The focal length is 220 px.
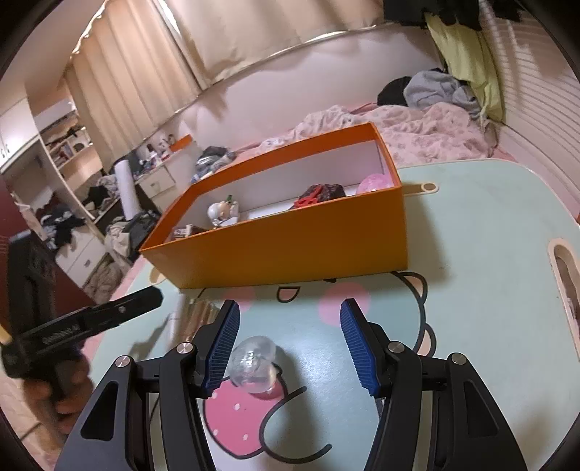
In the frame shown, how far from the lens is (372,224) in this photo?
0.381ft

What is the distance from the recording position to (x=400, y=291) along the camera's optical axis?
132 millimetres

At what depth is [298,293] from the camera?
0.550ft

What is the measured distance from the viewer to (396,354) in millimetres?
69

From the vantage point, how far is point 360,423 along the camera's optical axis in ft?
0.275

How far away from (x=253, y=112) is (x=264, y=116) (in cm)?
8.0

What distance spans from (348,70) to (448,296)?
4.671ft

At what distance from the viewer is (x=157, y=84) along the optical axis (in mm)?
1137

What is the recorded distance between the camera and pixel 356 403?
94 mm

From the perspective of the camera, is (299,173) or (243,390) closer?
(243,390)

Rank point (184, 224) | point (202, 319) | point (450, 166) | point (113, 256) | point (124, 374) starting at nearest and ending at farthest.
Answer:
point (124, 374), point (202, 319), point (450, 166), point (184, 224), point (113, 256)

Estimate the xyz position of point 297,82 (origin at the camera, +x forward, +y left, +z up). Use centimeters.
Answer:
(112.3, -5.8, 103.0)

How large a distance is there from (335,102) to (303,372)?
1.469 metres

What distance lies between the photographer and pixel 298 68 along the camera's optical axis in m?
1.048

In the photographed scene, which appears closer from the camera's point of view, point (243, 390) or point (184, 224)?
point (243, 390)

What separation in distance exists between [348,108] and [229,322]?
4.828ft

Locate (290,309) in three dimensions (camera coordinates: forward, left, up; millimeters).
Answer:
(160, -2, -47)
